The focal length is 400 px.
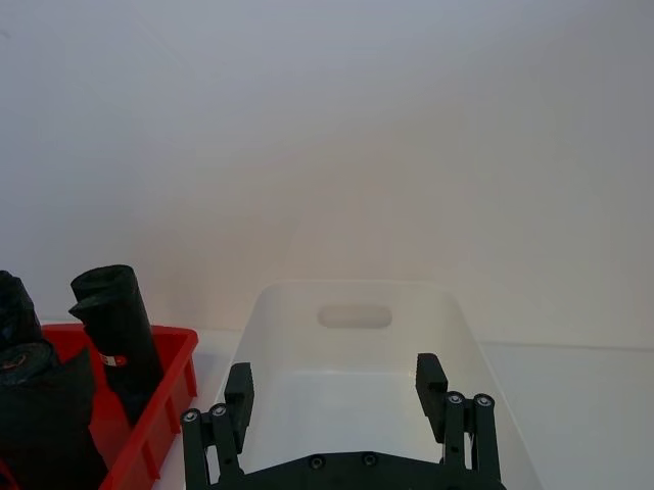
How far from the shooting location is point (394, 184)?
1.398 ft

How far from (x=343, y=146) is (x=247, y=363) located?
11.77 inches

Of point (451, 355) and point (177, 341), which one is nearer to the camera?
point (451, 355)

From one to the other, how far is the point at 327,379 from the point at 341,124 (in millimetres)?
271

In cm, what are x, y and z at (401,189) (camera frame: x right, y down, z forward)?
(8.0, -6.0, 42.8)

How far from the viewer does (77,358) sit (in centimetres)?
24.6

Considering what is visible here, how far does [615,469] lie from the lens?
1.143 feet

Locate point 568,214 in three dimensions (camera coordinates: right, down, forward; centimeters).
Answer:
(25.7, -3.3, 42.3)

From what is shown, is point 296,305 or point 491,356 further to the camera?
point 491,356

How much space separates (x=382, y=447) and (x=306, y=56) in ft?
1.217

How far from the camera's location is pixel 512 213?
429 mm

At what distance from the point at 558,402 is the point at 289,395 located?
0.916 ft

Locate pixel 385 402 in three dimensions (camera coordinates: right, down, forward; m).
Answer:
(0.061, 0.160, 0.408)

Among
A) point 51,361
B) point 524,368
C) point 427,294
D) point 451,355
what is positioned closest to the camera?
point 51,361

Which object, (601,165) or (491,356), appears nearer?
(601,165)

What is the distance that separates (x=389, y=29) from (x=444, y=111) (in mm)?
92

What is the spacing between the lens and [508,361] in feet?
1.553

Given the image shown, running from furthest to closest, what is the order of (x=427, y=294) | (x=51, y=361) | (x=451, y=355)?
(x=427, y=294)
(x=451, y=355)
(x=51, y=361)

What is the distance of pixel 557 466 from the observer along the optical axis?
0.351 m

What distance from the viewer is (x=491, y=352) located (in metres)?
0.487

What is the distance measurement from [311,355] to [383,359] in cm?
8.0

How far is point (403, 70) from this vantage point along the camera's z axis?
37.8 cm

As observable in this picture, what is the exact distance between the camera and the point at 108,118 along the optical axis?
42.1 cm
